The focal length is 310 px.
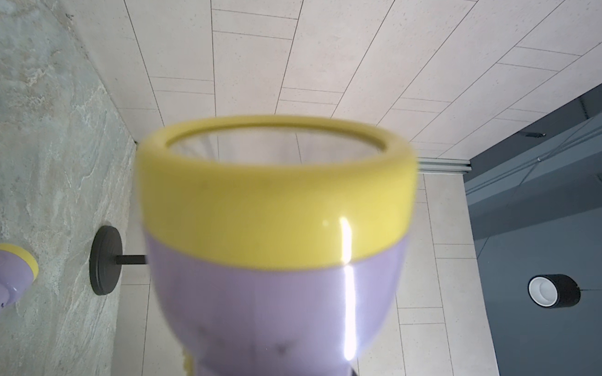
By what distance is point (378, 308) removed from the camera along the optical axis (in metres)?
0.07

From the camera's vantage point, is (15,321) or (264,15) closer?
(15,321)

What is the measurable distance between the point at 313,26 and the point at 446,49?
23.4 centimetres

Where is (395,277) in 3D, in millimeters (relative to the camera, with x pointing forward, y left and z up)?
(68, -20, -18)

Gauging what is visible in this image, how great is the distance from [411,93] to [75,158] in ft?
1.99

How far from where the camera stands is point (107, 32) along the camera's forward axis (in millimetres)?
453

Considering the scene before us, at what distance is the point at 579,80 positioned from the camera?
0.66 m

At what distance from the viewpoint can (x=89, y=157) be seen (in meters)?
0.45

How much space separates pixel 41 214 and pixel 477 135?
90.3 centimetres

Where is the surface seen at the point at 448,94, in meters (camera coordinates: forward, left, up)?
(0.663, -0.294, 0.176)

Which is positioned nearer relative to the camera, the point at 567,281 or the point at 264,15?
the point at 264,15

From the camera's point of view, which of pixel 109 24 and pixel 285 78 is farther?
pixel 285 78

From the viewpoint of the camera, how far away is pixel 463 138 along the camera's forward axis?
0.84 m

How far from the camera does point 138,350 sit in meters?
0.63

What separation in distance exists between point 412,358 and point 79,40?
3.020 feet

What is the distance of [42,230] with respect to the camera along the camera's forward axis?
0.33 metres

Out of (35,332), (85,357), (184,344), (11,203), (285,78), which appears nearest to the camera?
(184,344)

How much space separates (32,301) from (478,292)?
3.224ft

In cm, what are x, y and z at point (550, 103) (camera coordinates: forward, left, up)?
(72.1, -52.7, 16.7)

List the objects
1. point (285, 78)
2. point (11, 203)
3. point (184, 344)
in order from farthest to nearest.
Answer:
point (285, 78) → point (11, 203) → point (184, 344)

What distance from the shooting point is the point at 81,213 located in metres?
0.43

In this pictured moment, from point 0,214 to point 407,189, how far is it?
369 millimetres

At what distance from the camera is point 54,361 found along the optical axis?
14.02 inches
